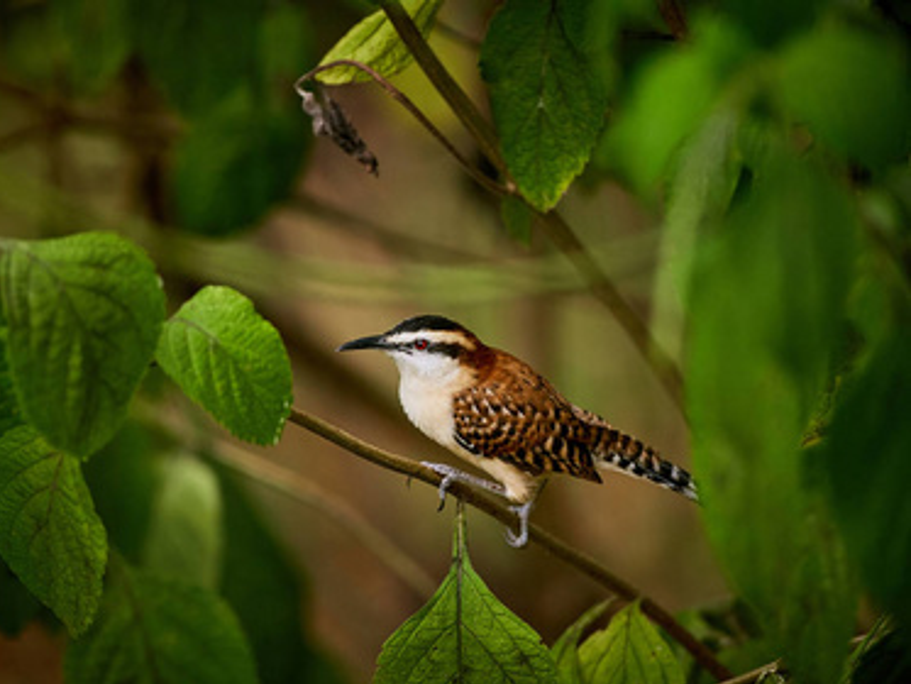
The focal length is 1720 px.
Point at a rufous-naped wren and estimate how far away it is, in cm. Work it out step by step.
Position in the image: (506, 416)
Endpoints: (352, 340), (694, 499)
Size in pixels = √((694 − 352)² + (499 − 340)²) = 377 px
Actual size ≈ 17.4 cm
Distance = focal length × actual size / size in pixels = 1720 × 17.4 / 377 = 79.4 cm
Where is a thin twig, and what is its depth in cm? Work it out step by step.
Position in the image: (533, 536)
Endpoints: (294, 409), (729, 673)
Size in pixels = √((729 − 294)² + (673 − 409)²) = 509 px
Actual size ≈ 20.3 cm
Distance = focal length × actual size / size in pixels = 1720 × 20.3 / 509 = 68.6 cm
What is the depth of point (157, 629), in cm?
81.2
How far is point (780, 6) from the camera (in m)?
0.46
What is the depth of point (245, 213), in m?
1.07
